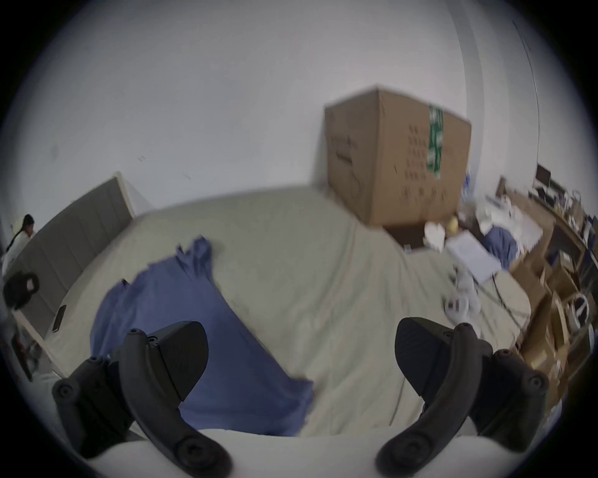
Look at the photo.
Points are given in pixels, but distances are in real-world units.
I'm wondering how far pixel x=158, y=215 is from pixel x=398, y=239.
1332mm

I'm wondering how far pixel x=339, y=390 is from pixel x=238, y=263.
423mm

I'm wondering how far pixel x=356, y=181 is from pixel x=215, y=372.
770mm

